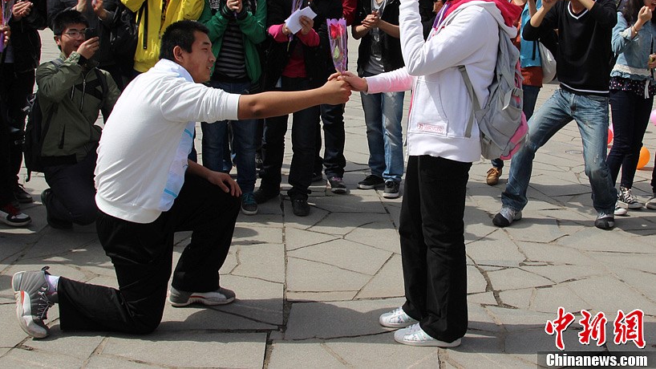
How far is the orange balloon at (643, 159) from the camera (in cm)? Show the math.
Edge pixels: (645, 146), (641, 170)
Actual size ≈ 24.3 cm
Size in pixels = √((645 − 641)² + (170 − 146)²) = 24 px
Focal length ≈ 710 px
Distance from the camera = focal length × actual size / size in pixels = 710 × 24.3 / 24 = 718.9 cm
